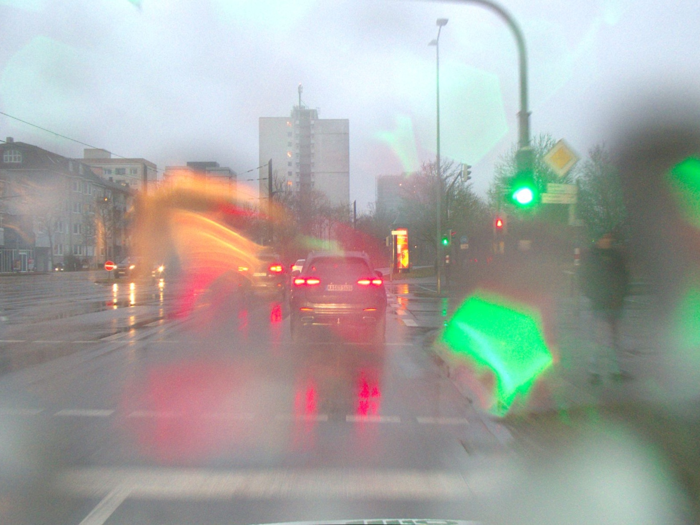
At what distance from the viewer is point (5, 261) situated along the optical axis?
7988cm

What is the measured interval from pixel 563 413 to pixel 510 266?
14.8 feet

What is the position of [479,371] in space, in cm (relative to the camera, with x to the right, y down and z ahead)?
(199, 159, 1080)

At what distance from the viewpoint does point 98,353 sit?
148ft

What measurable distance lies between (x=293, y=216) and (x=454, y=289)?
11.0ft

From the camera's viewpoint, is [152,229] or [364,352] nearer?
[364,352]

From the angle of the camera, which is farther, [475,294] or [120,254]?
[120,254]

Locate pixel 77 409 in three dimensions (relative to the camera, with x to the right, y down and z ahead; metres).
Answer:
(-2.72, 1.39, 7.12)

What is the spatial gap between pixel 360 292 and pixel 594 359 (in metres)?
5.08

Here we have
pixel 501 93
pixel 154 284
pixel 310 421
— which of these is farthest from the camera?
pixel 154 284

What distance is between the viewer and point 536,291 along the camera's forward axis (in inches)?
425

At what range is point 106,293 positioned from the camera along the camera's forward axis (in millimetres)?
45479

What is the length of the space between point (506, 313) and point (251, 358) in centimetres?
458

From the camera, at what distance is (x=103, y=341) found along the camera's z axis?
45176 mm

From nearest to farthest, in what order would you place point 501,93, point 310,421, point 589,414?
point 589,414, point 501,93, point 310,421

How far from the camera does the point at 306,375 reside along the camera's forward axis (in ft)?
41.2

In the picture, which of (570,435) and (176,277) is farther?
(176,277)

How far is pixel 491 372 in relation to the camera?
980cm

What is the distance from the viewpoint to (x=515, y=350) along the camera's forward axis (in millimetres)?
10917

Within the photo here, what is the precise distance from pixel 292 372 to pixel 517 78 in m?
6.05

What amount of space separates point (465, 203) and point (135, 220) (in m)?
38.3

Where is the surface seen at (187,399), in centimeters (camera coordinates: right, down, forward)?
(-170, 137, 746)

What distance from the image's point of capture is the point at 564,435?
5.89m
